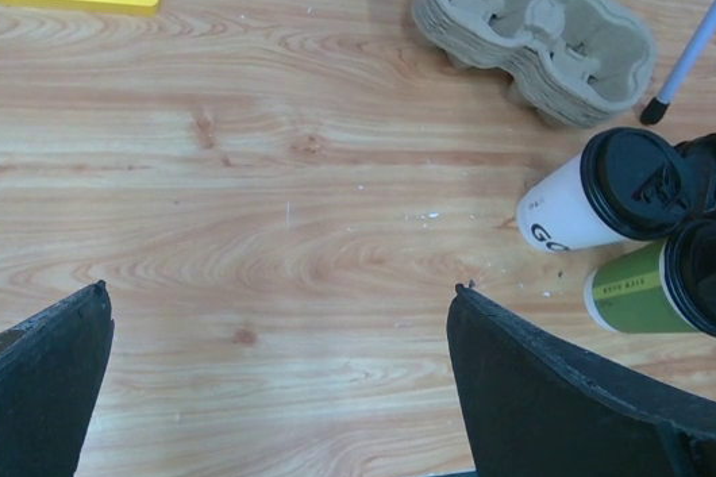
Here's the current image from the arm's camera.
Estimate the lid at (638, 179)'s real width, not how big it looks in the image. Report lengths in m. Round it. Approximately 0.09 m.
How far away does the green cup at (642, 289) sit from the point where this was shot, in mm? 457 mm from the camera.
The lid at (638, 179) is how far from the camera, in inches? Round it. It's about 17 in away.
